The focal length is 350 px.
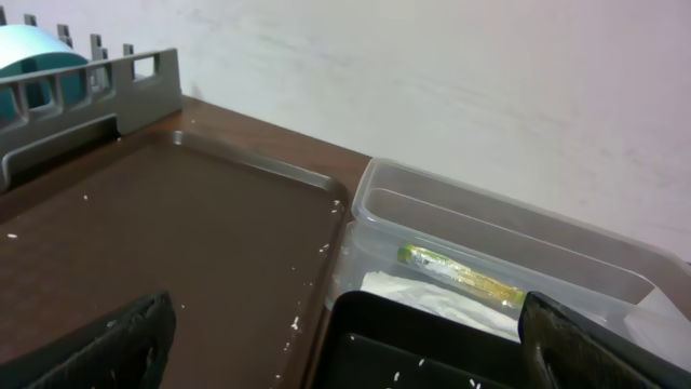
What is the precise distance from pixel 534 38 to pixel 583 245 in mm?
304

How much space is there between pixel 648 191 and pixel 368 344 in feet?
1.762

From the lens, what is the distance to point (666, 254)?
338mm

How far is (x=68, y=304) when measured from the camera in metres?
0.254

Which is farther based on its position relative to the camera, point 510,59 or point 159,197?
point 510,59

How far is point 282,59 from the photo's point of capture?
589mm

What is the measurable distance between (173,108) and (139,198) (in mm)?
263

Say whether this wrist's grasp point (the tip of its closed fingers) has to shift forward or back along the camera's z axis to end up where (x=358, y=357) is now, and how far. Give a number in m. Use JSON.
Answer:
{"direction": "forward", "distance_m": 0.182}

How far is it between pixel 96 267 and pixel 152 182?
0.137 meters

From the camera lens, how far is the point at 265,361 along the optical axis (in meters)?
0.254

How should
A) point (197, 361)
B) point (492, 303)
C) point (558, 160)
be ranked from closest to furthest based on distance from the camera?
point (197, 361), point (492, 303), point (558, 160)

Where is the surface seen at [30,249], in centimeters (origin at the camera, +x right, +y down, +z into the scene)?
(-25.6, 4.6, 28.5)

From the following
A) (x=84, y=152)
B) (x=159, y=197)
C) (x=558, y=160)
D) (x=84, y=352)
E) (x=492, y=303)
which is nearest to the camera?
(x=84, y=352)

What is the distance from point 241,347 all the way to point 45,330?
129 mm

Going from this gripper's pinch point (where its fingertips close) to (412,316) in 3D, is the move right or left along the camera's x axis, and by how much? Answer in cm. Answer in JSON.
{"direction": "right", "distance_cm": 5.7}

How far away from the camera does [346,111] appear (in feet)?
1.979

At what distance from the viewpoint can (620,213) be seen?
567 mm

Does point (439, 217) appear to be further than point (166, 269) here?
Yes

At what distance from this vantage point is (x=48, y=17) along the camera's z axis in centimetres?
65.2

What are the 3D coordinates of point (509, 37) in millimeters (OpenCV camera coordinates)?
(239, -223, 498)

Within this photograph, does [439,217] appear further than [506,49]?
No

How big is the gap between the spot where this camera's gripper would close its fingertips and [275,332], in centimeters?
20.3

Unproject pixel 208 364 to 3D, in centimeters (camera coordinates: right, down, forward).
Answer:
(-9.3, 11.9, 24.2)

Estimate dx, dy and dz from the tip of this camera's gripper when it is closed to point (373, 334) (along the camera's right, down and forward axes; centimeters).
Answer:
(2.6, 8.3, 19.7)

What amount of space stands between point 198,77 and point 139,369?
2.116ft

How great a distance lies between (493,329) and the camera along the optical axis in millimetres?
286

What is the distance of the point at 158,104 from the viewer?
0.538 meters
